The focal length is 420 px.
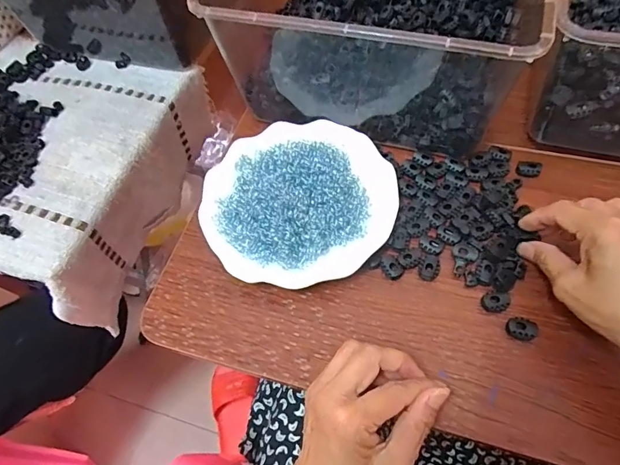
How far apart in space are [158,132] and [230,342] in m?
0.319

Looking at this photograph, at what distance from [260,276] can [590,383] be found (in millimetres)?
271

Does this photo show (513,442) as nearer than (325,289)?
Yes

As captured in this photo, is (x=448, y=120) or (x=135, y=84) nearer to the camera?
(x=448, y=120)

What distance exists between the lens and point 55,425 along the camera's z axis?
0.810 m

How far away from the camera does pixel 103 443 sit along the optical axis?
0.816m

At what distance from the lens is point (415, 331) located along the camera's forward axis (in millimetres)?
353

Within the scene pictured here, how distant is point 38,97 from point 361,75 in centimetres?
43.9

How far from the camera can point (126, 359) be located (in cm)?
87.8

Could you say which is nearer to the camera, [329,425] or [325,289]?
[329,425]

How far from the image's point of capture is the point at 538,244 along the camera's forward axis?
34.4 centimetres

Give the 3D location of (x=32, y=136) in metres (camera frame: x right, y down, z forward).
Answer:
(-0.348, -0.120, 0.522)

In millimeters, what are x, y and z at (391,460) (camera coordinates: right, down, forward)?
(54, 150, 275)

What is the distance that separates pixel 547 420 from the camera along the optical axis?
309 millimetres

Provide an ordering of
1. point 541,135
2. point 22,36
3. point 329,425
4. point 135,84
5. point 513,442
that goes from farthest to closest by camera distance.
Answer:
point 22,36 → point 135,84 → point 541,135 → point 513,442 → point 329,425

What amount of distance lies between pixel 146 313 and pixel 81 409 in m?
0.620

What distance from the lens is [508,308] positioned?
13.72 inches

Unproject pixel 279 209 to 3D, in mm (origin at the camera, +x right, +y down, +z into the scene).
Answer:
(-28, -21, 377)

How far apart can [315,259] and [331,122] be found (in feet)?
0.504

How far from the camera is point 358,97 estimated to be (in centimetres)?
47.5

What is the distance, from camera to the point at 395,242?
1.261ft

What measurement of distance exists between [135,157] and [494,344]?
0.445 m

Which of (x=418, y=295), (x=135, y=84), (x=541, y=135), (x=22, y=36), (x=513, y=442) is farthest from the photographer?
(x=22, y=36)
